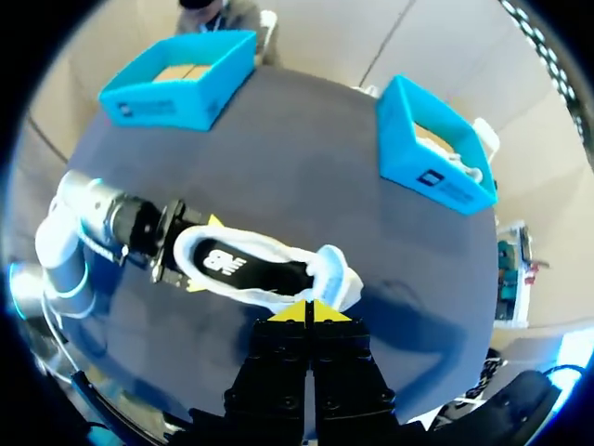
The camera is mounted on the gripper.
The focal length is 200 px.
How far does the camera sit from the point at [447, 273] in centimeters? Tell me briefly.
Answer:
Its depth is about 41.8cm.
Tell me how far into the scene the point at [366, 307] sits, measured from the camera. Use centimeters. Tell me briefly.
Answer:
Somewhere near 34.4cm.
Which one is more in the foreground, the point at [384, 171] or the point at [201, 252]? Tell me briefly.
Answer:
The point at [201, 252] is the nearer one.
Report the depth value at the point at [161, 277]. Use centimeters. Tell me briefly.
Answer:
21.9cm or so.
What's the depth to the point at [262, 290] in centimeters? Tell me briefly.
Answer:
I'd say 26.8cm.
